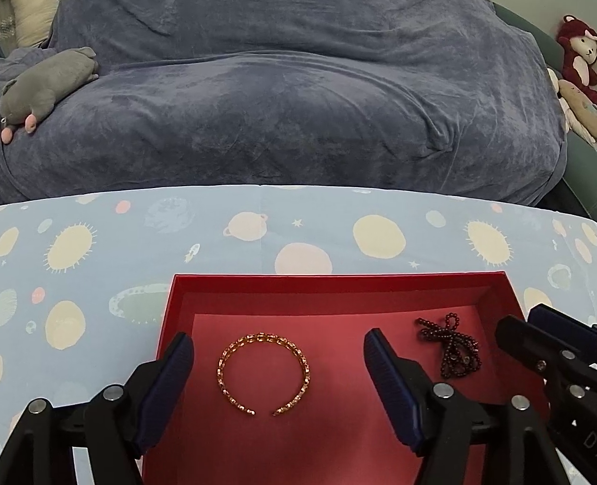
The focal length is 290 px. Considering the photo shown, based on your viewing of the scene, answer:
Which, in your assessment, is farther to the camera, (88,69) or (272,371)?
(88,69)

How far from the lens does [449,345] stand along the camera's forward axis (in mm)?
183

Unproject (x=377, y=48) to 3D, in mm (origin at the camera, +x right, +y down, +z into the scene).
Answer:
(286, -678, 823)

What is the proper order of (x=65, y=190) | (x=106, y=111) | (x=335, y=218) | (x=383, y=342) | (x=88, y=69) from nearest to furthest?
1. (x=383, y=342)
2. (x=335, y=218)
3. (x=106, y=111)
4. (x=65, y=190)
5. (x=88, y=69)

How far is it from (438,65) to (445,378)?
41.85 inches

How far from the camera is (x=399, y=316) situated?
20.7 centimetres

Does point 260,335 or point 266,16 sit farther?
point 266,16

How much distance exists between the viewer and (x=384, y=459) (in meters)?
0.138

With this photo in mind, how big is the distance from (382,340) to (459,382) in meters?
0.128

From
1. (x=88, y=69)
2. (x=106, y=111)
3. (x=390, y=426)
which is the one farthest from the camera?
(x=88, y=69)

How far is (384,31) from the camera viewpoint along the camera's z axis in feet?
2.632

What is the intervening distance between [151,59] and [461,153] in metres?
1.106

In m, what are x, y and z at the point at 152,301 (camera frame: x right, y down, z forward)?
(-0.113, 0.045, 0.203)

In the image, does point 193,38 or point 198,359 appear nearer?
point 198,359

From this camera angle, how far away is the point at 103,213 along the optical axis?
0.263 m

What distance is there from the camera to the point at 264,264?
0.768 ft

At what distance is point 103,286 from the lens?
0.206 metres

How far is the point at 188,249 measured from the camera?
23.9cm

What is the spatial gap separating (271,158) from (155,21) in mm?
810

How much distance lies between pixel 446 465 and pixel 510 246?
0.312 metres

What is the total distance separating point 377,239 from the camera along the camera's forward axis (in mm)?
261

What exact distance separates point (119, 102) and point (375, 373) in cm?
81.5

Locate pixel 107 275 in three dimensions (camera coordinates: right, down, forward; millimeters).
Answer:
(-168, 27, 214)
